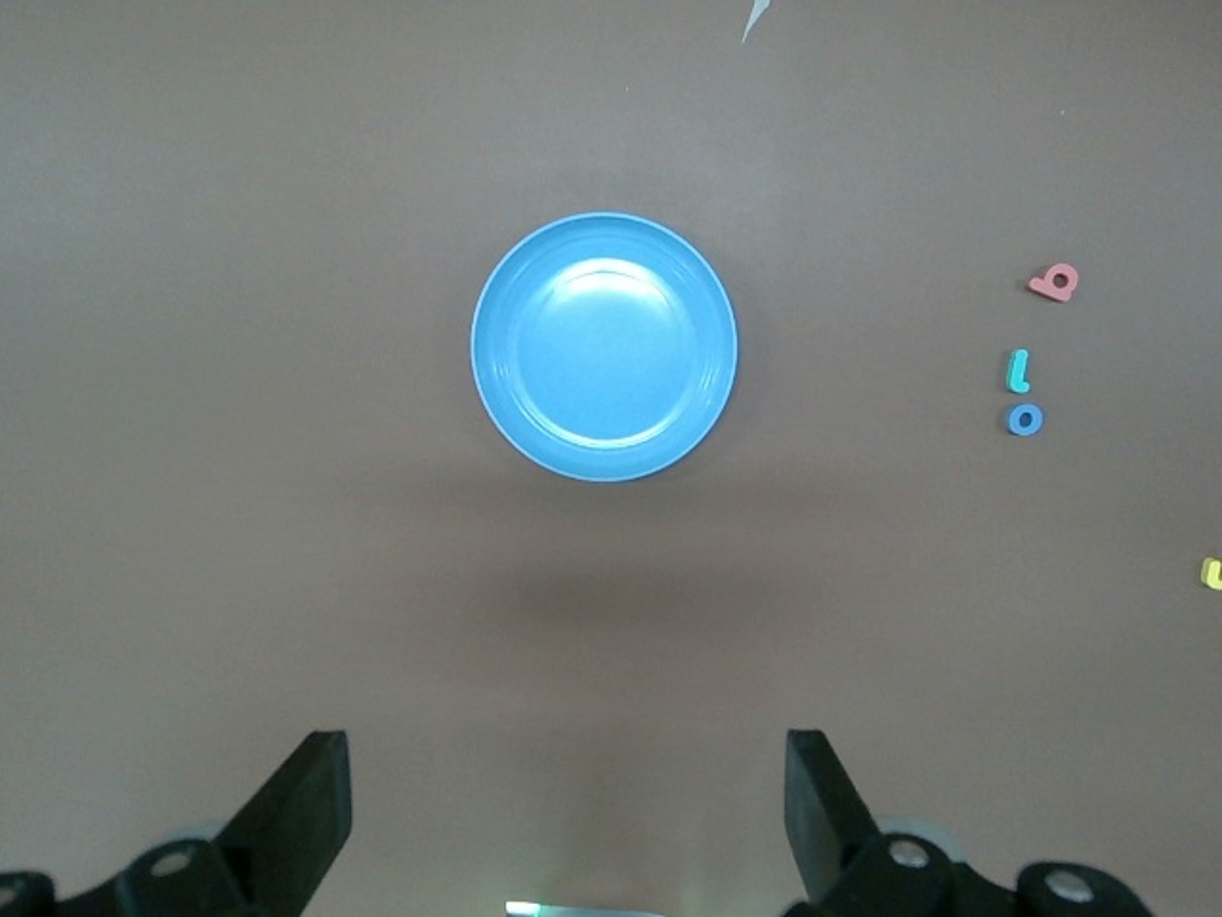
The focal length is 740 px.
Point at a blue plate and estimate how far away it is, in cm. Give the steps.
Pixel: (604, 339)
Opposite edges: (604, 213), (604, 480)
Size in the image = 480 - 213 = 267 px
Actual size ≈ 19.7 cm
Depth = focal length * actual size / size in the image = 740 * 19.7 / 267 = 54.6 cm
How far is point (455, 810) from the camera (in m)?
0.65
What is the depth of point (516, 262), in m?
0.54
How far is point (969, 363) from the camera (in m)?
0.56
